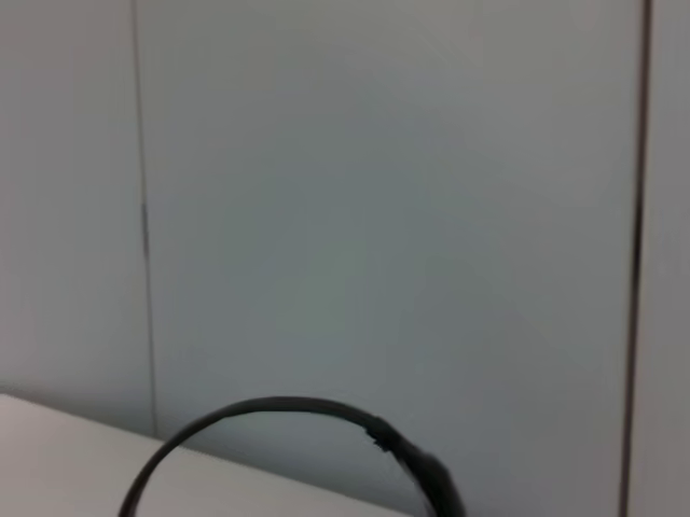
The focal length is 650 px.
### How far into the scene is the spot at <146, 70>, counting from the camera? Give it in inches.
21.6 inches

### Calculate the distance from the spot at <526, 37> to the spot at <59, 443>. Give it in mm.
469 millimetres

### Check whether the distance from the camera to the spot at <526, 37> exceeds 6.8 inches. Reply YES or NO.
YES

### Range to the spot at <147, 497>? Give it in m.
0.454 metres

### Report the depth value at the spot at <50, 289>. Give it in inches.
24.8 inches

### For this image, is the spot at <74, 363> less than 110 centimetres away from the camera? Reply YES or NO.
YES

